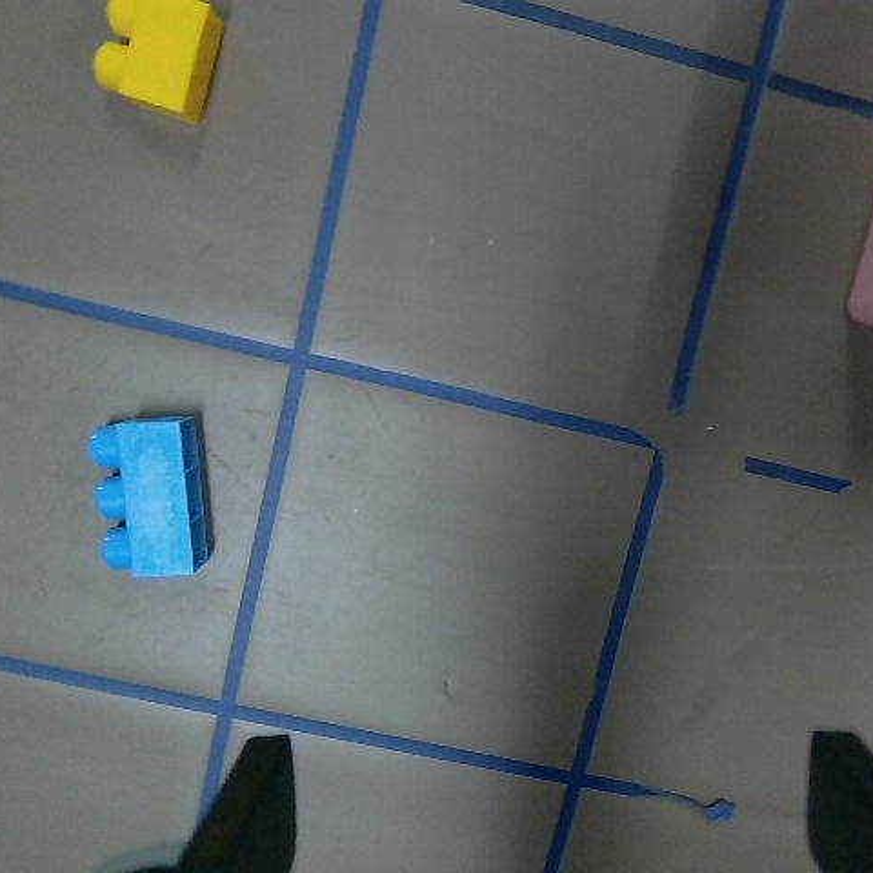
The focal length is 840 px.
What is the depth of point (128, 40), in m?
0.50
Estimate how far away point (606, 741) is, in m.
0.58
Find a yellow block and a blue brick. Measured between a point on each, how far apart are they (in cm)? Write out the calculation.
Yellow block: pixel (164, 62), depth ~ 47.4 cm
Blue brick: pixel (151, 495), depth ~ 50.5 cm
Offset across the image ~ 24.6 cm
Depth offset = 50.5 - 47.4 = 3.1 cm
Straight-line distance = sqrt(offset across the image**2 + depth offset**2) = sqrt(24.6**2 + 3.1**2) = 24.8 cm
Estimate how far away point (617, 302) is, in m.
0.54
